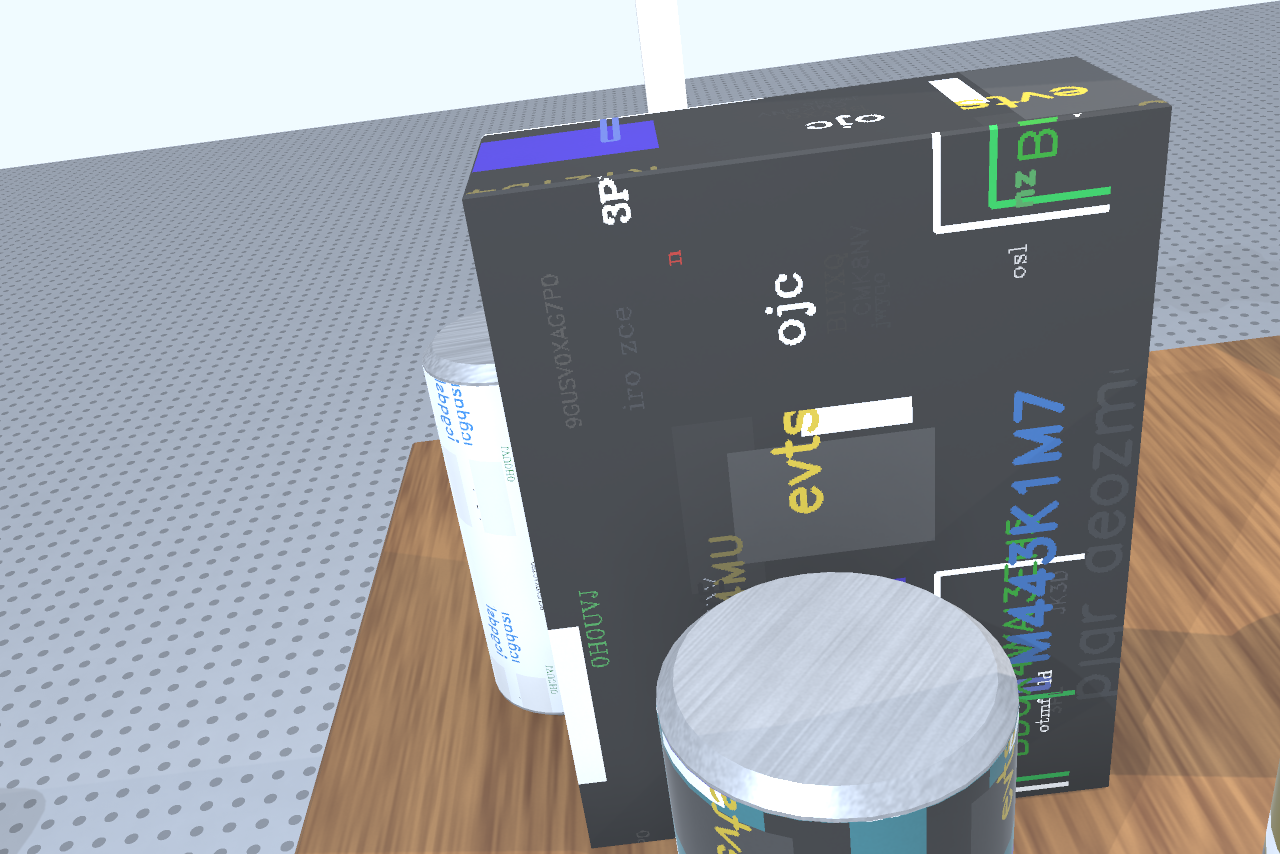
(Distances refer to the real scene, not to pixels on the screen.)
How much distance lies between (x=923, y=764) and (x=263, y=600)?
1708 mm

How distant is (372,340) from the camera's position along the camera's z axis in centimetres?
266.1

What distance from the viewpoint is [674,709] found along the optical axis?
0.774 feet

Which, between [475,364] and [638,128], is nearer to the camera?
[638,128]

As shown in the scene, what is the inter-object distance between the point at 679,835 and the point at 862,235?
0.449 ft

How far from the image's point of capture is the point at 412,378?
2.45m

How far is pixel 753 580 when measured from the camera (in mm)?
303

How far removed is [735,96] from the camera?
14.229 feet

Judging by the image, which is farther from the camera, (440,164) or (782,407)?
(440,164)

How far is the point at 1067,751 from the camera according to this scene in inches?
13.20

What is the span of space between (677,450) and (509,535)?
9.6 centimetres

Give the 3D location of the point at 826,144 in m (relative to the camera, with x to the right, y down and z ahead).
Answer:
(0.040, -0.061, 0.253)

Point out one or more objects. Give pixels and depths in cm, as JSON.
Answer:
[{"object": "box", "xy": [829, 380], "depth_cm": 27.6}]

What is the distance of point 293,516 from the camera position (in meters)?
2.00

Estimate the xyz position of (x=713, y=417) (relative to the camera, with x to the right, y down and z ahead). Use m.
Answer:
(0.018, -0.002, 0.280)

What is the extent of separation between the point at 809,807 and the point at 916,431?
10.6cm

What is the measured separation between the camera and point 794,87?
4.35 metres

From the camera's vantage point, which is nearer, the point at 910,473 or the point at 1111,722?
the point at 910,473
